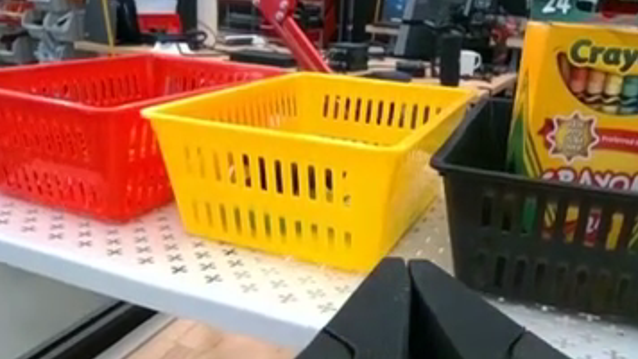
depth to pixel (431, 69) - 228.7 centimetres
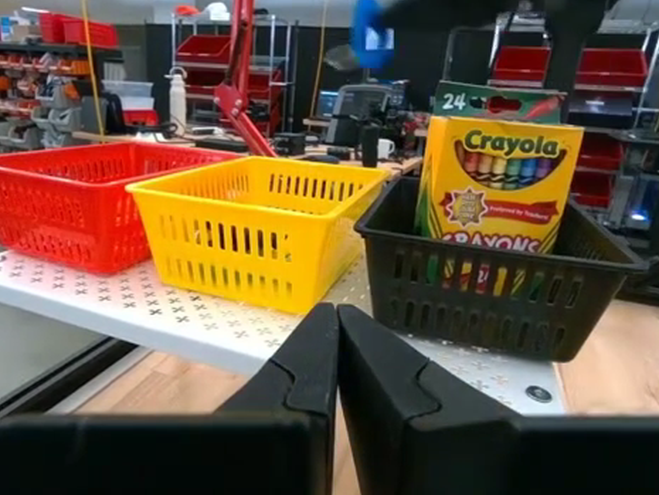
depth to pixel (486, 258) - 19.1 centimetres
